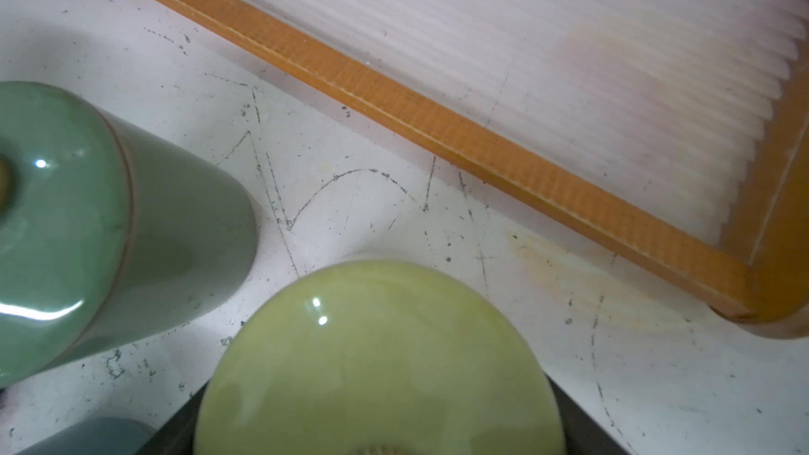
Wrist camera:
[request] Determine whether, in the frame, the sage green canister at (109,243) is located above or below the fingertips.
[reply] above
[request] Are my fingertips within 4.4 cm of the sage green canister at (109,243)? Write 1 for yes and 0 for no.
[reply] 0
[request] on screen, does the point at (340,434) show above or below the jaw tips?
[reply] below
